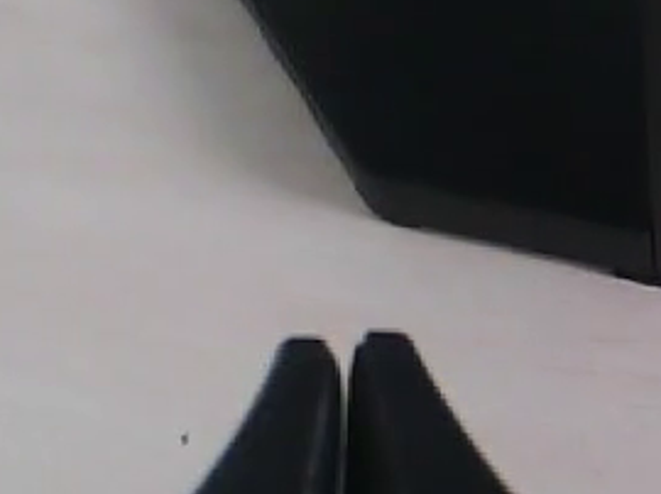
Q: Let me know the depth of the spot at (x=542, y=465).
a. 34.9 cm
b. 17.2 cm
A: a
Q: distance from camera to the spot at (x=255, y=189)?
a. 94.9 cm
b. 43.4 cm
c. 64.1 cm
d. 29.3 cm
A: b
Q: How much farther from the viewer is the spot at (x=157, y=18) than the spot at (x=6, y=385)?
a. 3.5 cm
b. 2.1 cm
c. 5.8 cm
d. 9.7 cm
A: d
